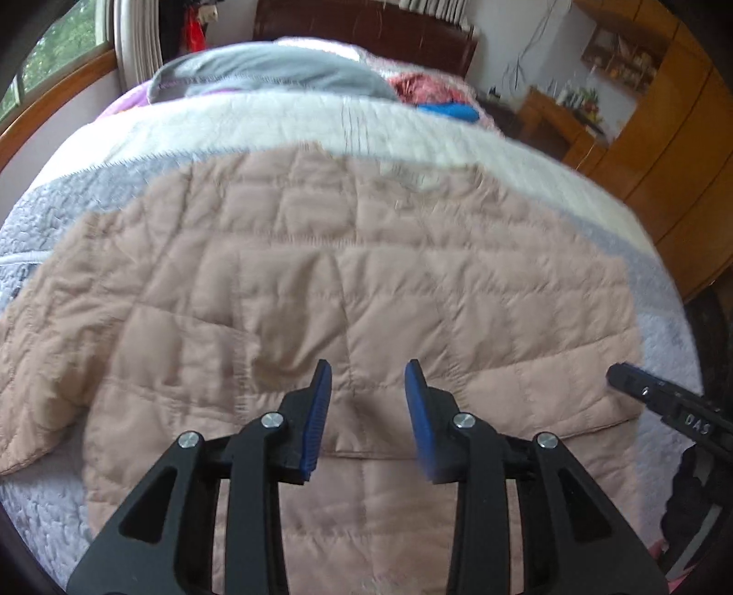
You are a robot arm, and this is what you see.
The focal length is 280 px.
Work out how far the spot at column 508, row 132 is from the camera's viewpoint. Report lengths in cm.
~198.2 centimeters
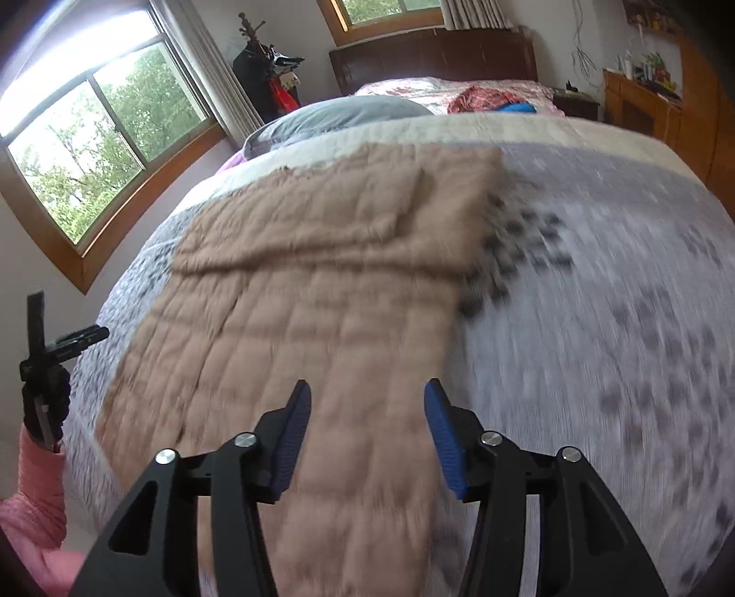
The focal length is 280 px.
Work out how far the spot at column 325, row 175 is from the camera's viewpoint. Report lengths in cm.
~36.7 centimeters
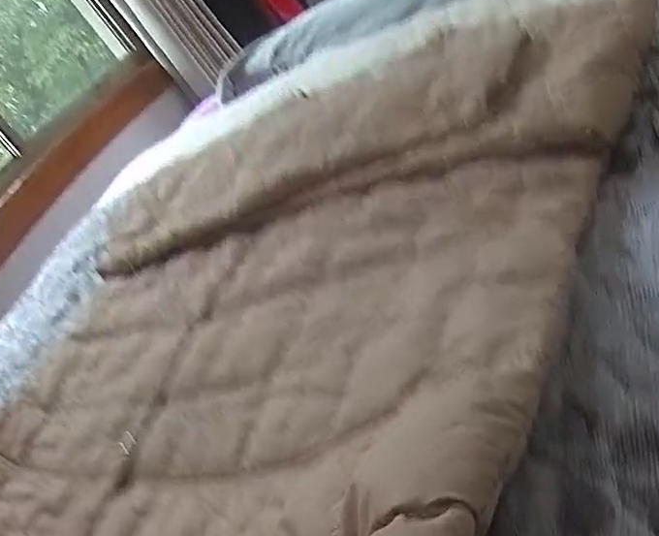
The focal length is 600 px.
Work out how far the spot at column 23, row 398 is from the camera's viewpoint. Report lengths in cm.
~45.6 centimeters
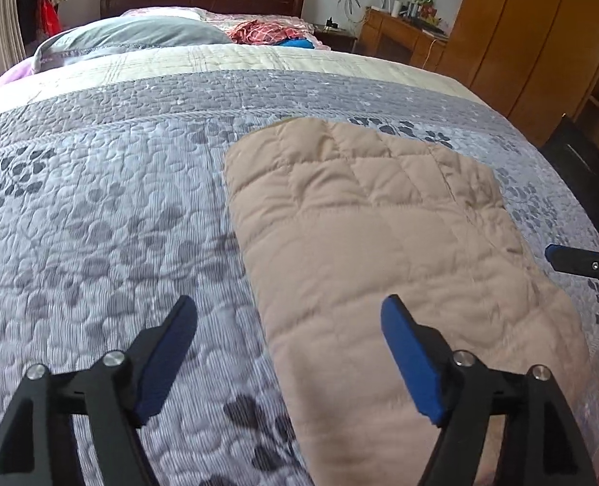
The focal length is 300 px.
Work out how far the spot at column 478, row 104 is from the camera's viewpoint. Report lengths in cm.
~64.5 centimeters
